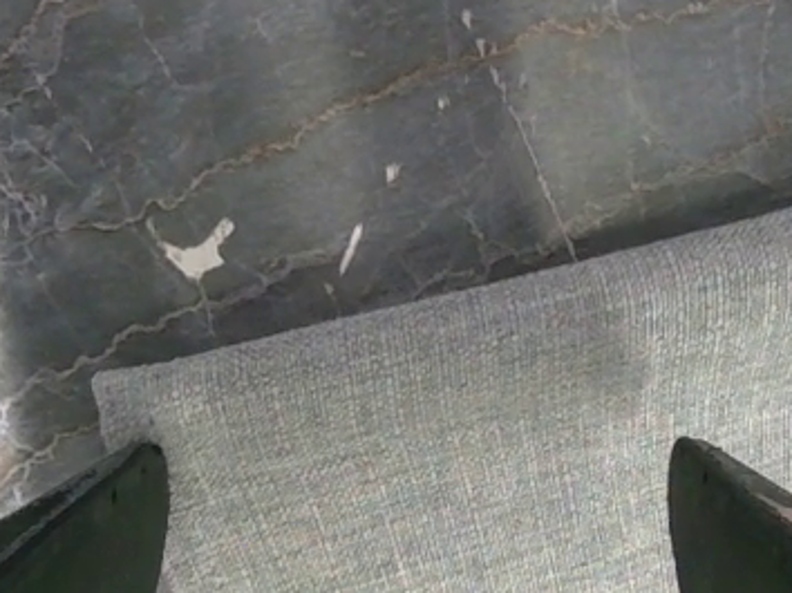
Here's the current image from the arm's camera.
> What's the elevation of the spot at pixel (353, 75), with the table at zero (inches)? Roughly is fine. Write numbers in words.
Zero inches.
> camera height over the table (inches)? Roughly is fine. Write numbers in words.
Six inches.
